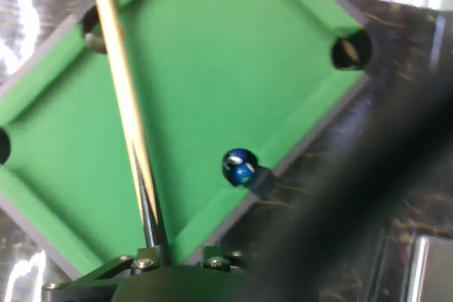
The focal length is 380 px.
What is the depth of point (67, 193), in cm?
32.4
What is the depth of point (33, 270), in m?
0.370
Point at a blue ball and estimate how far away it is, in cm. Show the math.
Location: (245, 171)
Edges: (235, 180), (251, 165)
Apparent size = √((251 − 235)² + (180 − 165)²) = 22 px
True size ≈ 1.8 cm
Distance from the camera = focal length × true size / apparent size = 380 × 1.8 / 22 = 31.1 cm
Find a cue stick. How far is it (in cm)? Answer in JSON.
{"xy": [112, 33], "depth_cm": 30.3}
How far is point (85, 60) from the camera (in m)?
0.331
